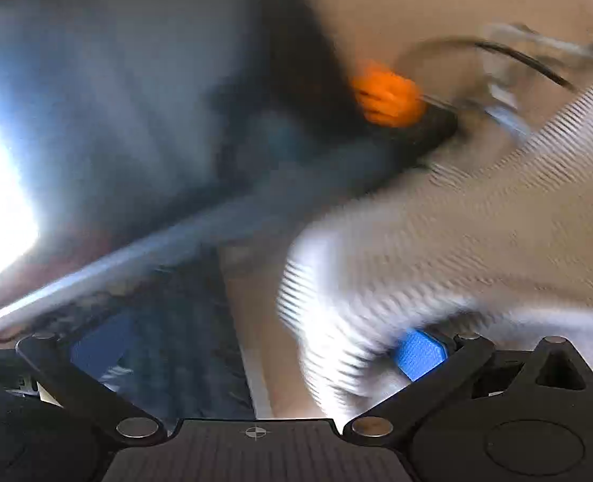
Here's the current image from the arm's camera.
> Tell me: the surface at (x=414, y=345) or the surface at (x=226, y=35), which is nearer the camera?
the surface at (x=414, y=345)
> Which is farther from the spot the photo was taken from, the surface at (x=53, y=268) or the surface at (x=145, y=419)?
the surface at (x=53, y=268)
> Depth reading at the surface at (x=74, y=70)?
approx. 15.1 centimeters
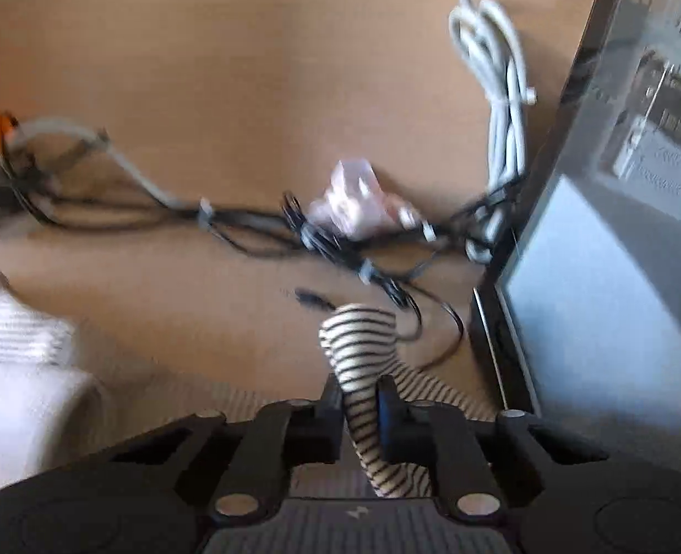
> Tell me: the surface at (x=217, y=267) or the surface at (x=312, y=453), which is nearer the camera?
the surface at (x=312, y=453)
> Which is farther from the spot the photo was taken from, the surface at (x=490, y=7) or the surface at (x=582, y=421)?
the surface at (x=490, y=7)
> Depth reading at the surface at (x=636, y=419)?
approx. 10.8 centimeters
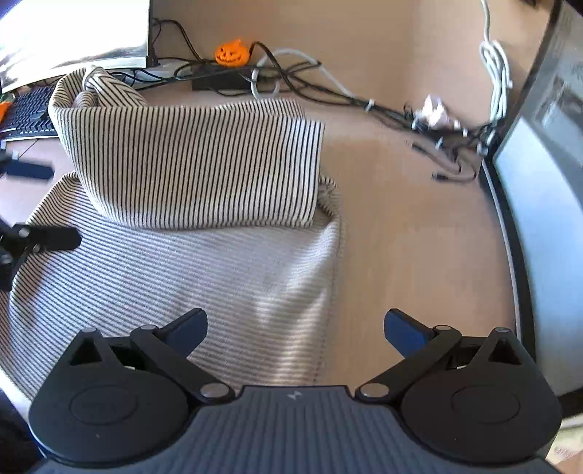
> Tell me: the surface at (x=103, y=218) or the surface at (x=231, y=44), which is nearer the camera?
the surface at (x=103, y=218)
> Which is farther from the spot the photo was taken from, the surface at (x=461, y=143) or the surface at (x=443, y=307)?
the surface at (x=461, y=143)
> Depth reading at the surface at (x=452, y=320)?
approx. 18.7 centimeters
